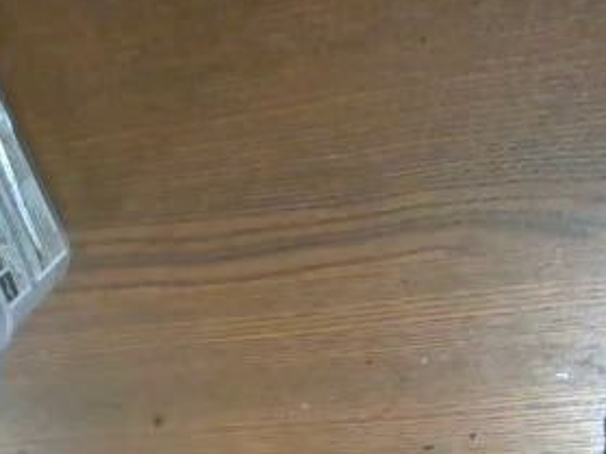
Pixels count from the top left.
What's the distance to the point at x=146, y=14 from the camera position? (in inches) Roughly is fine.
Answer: 10 inches
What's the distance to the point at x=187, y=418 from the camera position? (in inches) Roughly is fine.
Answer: 13 inches
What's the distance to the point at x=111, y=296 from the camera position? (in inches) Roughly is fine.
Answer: 12 inches
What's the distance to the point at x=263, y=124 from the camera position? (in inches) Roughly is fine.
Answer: 11 inches
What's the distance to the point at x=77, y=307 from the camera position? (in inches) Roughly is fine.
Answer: 12 inches
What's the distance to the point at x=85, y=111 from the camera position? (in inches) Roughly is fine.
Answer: 11 inches
